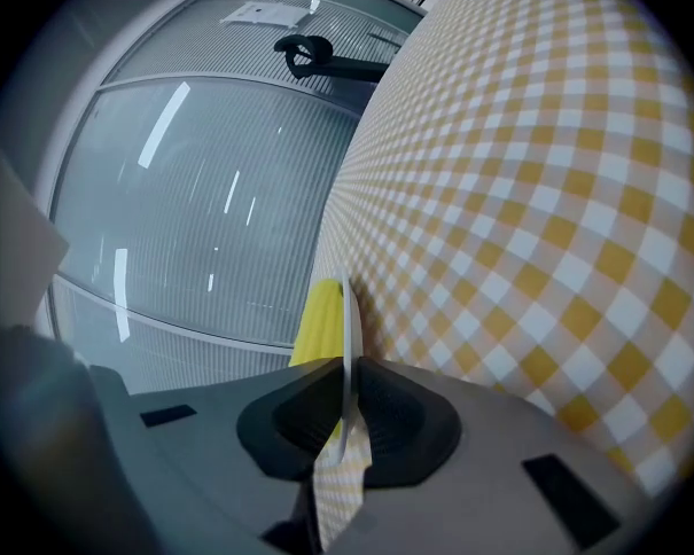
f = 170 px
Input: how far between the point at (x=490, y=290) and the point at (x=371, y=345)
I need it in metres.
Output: 0.101m
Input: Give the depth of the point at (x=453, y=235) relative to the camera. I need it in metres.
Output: 0.082m
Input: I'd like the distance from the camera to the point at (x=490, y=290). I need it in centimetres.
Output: 5.9cm
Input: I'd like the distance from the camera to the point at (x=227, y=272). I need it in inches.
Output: 22.2in
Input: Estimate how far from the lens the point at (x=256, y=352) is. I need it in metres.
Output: 0.636m
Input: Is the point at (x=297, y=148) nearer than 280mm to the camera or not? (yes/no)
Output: no
